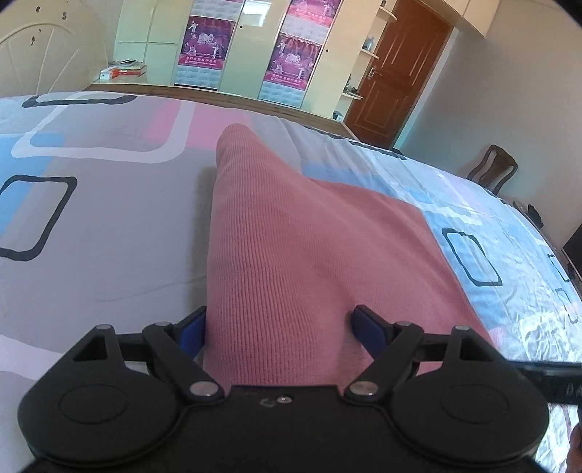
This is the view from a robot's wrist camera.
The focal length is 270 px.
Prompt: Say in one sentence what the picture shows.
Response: The picture shows a crumpled pink garment on a patterned bed sheet, seen close up with black gripper parts in front of it.

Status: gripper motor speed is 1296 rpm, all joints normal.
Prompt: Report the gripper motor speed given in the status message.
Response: 1296 rpm

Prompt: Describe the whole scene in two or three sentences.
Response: A bunched pink garment lies on a bed covered with a pale purple, pink and blue sheet marked with dark outlines. Black gripper parts are visible along the bottom and right edges of the view. Behind the bed are pale cabinets with floral panels, shelves, a brown door and part of a dark chair.

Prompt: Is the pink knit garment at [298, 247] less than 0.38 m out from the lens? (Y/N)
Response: Y.

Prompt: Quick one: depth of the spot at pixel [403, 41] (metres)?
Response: 2.173 m.

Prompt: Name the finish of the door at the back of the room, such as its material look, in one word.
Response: Wooden

